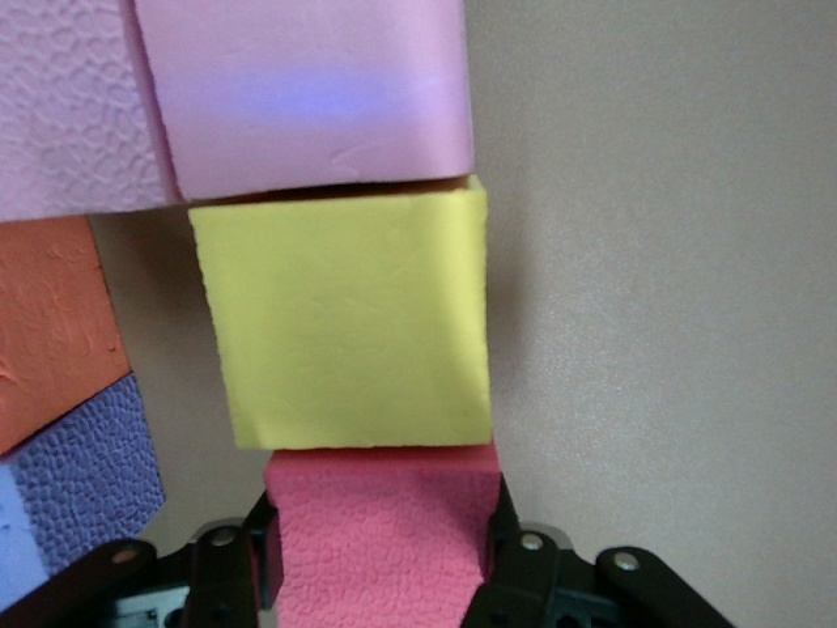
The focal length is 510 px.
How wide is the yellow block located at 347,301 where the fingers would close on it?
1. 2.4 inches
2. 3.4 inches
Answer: 1
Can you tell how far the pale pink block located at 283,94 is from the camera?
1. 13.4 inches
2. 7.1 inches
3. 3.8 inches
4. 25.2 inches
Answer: 3
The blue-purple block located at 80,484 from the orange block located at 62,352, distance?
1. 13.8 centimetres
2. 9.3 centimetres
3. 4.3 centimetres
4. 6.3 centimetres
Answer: 3
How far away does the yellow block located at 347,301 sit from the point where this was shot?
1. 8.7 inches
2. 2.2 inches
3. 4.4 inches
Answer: 3
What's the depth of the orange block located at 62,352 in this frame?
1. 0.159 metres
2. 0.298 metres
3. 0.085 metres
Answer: 1
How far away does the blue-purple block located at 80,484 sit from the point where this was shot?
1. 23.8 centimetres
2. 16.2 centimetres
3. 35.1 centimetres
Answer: 2
